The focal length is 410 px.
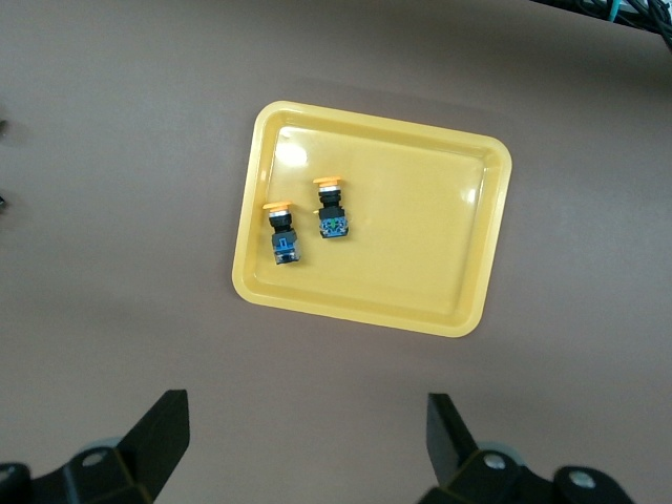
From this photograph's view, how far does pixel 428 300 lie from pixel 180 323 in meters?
0.35

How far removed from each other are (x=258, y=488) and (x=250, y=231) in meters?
0.38

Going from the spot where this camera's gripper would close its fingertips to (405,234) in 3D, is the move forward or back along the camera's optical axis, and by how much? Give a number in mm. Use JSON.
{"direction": "forward", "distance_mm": 390}

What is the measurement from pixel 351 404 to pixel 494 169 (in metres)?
0.38

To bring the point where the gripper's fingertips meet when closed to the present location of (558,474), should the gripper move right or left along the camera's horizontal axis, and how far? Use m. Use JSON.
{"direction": "right", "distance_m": 0.065}

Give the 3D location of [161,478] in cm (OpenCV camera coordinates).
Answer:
(-5.5, 7.0, 12.6)

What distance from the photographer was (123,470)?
0.10 meters

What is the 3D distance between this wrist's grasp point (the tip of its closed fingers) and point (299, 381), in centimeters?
42.9

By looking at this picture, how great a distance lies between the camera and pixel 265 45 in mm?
538

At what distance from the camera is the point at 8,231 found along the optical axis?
0.56m

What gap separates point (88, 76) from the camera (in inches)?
21.47

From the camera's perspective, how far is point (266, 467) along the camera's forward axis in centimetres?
58.4

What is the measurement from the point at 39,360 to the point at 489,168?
0.69 meters

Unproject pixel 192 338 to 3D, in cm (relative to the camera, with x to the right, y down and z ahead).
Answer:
(-20.6, 12.0, 57.2)

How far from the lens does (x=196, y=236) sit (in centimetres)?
56.1

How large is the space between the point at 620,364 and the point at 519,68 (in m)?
0.43

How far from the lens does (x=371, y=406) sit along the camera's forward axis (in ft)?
1.88

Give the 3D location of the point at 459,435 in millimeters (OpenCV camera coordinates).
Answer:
(35, 53, 118)

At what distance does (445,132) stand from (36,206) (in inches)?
22.38

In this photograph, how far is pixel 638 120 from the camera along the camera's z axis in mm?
536

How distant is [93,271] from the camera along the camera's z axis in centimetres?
56.7

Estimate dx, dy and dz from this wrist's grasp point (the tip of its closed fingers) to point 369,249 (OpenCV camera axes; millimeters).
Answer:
(52, -66, 393)
